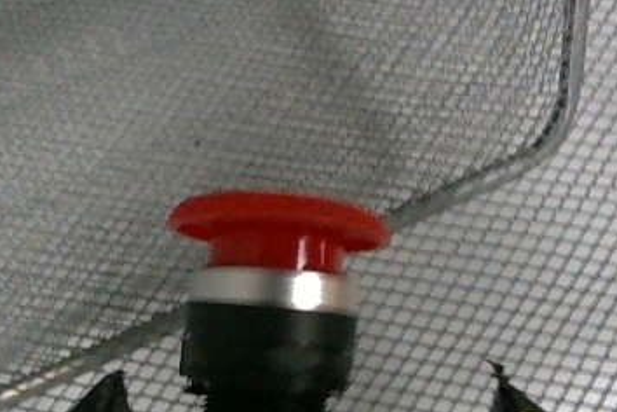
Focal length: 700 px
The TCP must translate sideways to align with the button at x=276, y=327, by 2 mm to the left.
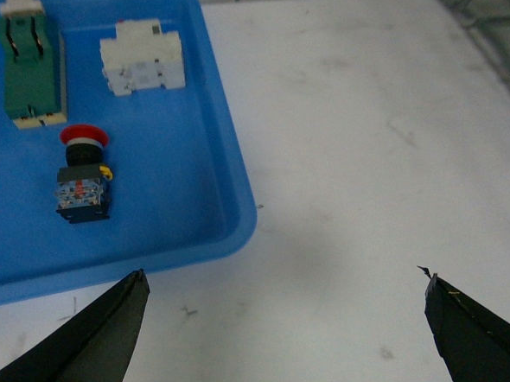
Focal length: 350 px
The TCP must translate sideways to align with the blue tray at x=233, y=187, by 22 mm to the left.
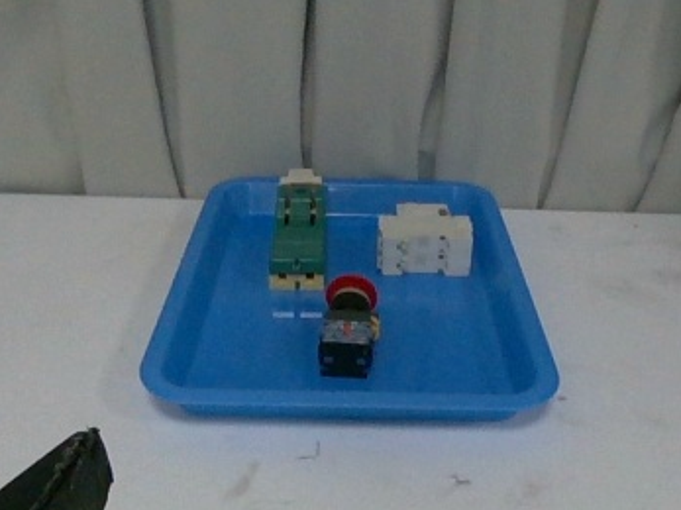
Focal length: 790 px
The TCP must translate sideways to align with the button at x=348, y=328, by 5 mm to the left.
